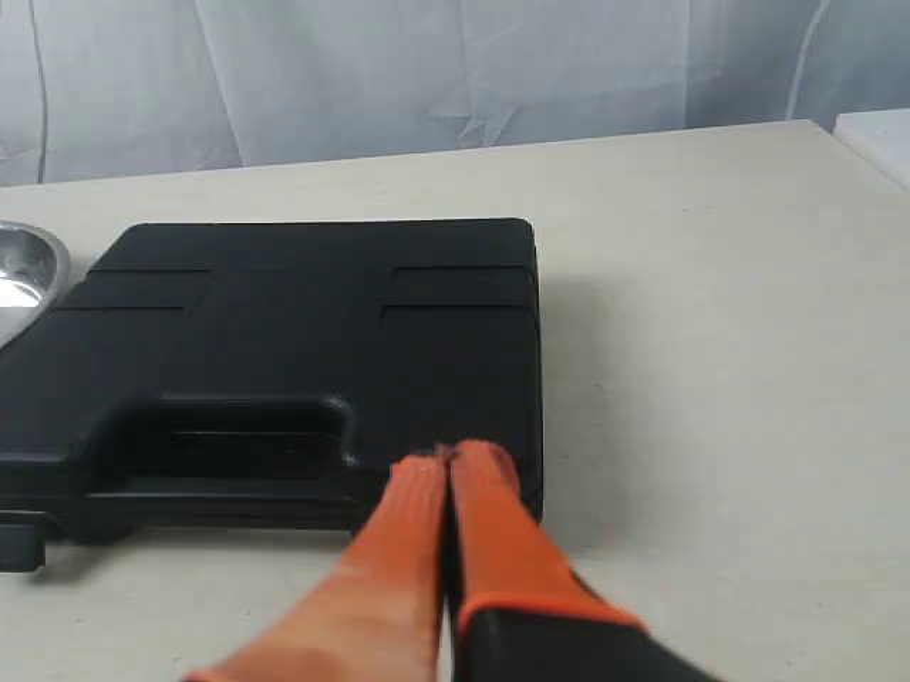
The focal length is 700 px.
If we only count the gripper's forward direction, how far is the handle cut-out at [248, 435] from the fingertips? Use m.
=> 0.190 m.
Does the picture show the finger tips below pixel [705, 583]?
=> No.
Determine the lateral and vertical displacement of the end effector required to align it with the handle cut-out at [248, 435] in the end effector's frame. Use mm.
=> 94 mm to the left; 99 mm down.
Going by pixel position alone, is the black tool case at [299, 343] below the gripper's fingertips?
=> No.
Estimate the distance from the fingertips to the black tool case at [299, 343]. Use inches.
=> 9.2 in.
